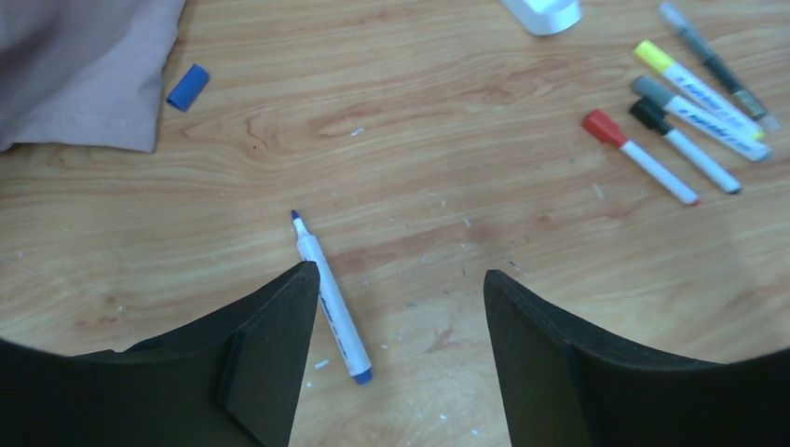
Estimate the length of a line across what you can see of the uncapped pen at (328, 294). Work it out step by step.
True size ≈ 11.2 cm
Edges: (294, 210), (365, 382)
Apparent size = sqrt((365 - 294)^2 + (382 - 210)^2) = 186 px
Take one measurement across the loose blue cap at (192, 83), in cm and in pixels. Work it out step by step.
True size ≈ 3.2 cm
Edges: (174, 106), (204, 69)
Apparent size = sqrt((204 - 174)^2 + (106 - 69)^2) = 48 px
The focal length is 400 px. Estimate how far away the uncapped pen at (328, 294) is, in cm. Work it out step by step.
Distance from the camera = focal length * true size / apparent size = 400 * 11.2 / 186 = 24.1 cm
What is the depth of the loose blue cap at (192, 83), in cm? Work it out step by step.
Distance from the camera = focal length * true size / apparent size = 400 * 3.2 / 48 = 26.7 cm
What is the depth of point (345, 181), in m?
0.266
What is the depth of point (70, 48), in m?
0.246
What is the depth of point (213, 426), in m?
0.066
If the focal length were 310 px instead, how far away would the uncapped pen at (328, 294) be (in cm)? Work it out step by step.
Distance from the camera = focal length * true size / apparent size = 310 * 11.2 / 186 = 18.7 cm
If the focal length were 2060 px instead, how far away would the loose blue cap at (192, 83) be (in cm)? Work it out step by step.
Distance from the camera = focal length * true size / apparent size = 2060 * 3.2 / 48 = 137.3 cm
